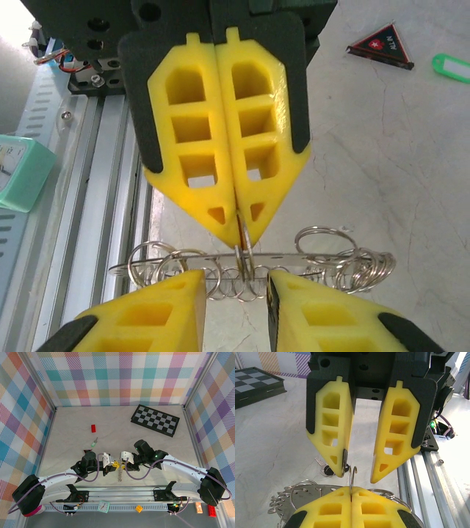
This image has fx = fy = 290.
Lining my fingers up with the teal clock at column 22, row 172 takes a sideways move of 180 mm to the left.
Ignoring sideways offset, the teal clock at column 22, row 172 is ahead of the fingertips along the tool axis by 150 mm.
